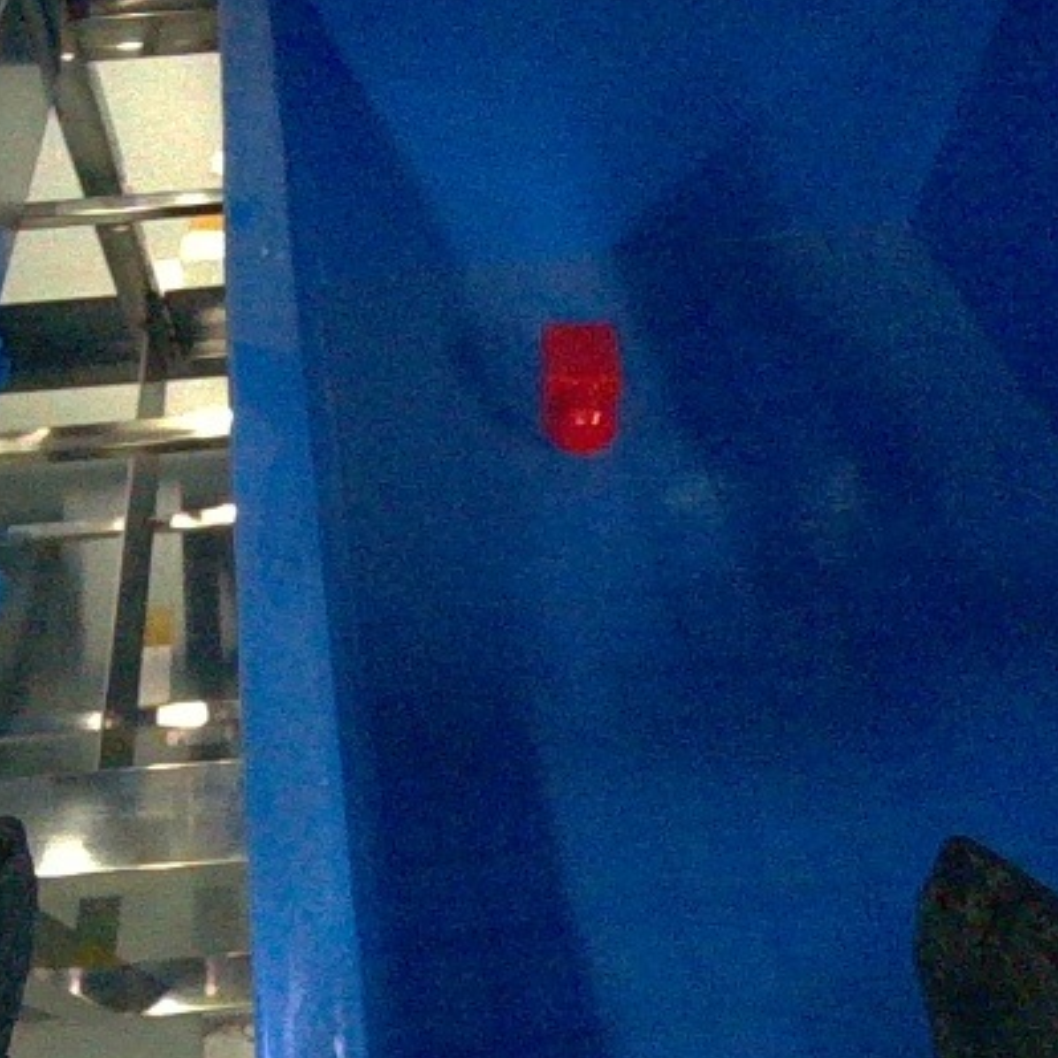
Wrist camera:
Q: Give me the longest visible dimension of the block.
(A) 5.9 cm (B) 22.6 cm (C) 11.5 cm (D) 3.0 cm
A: A
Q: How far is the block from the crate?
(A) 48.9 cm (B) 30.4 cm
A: B
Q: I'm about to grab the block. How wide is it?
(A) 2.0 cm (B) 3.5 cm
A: B
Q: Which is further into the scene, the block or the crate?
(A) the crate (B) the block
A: B
